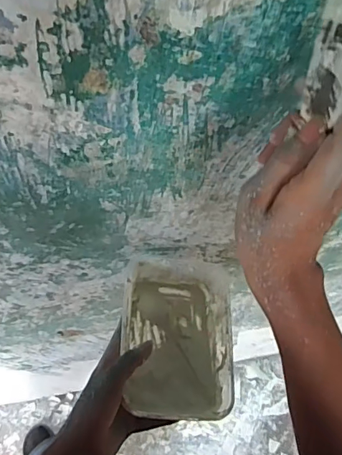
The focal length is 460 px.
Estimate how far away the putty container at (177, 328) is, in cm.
51.8
